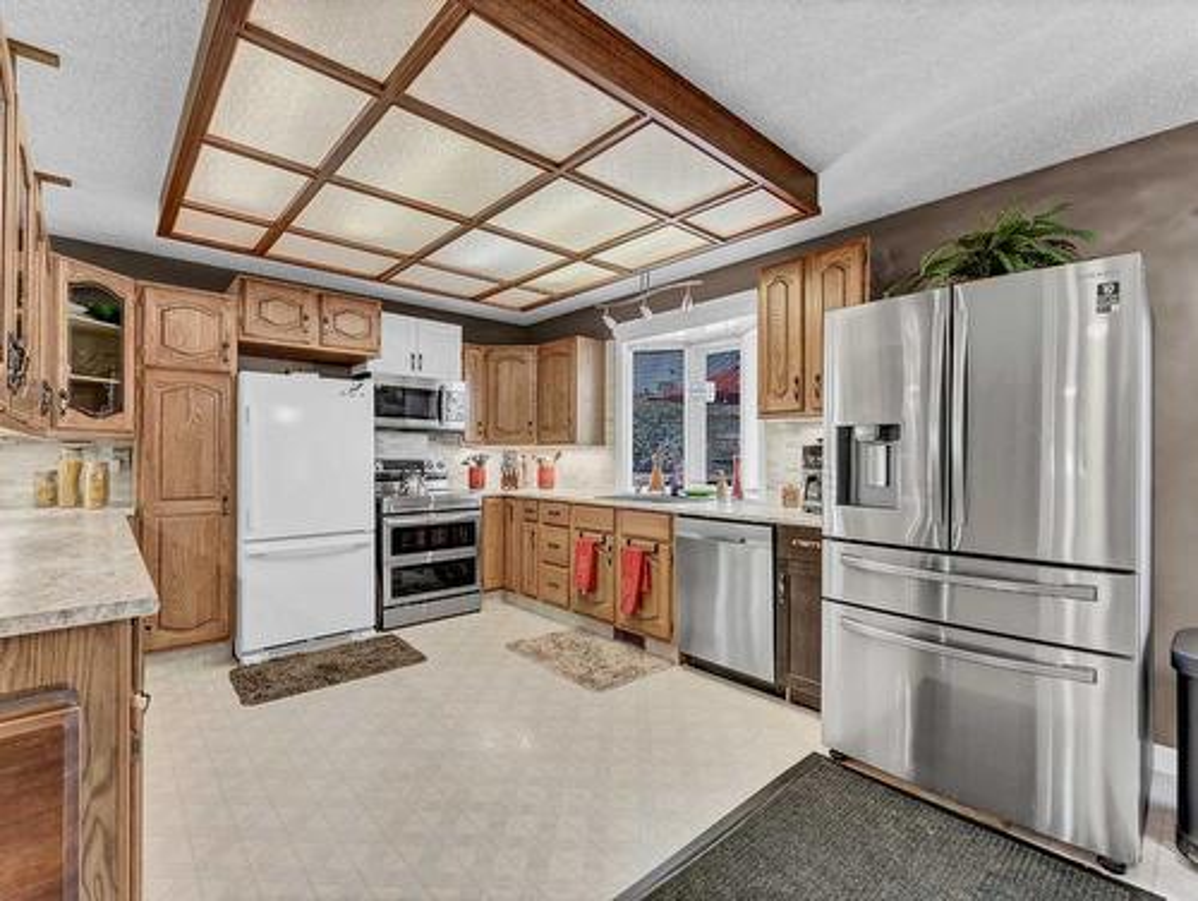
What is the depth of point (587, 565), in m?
4.035
